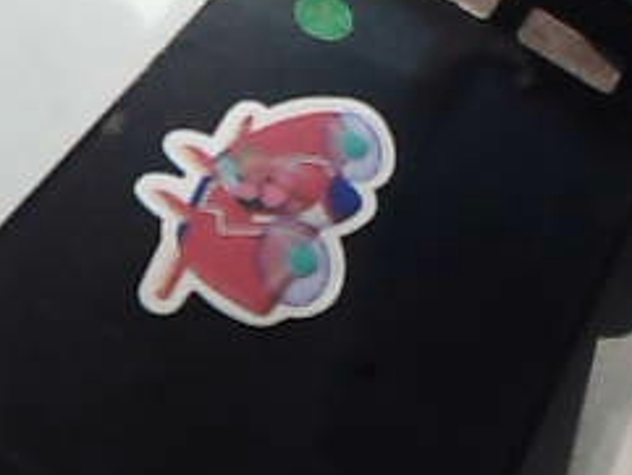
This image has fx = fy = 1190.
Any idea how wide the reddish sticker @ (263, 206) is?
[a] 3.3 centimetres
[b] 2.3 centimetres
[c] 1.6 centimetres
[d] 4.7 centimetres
[a] 3.3 centimetres

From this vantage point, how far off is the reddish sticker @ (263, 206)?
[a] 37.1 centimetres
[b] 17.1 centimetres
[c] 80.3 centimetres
[b] 17.1 centimetres

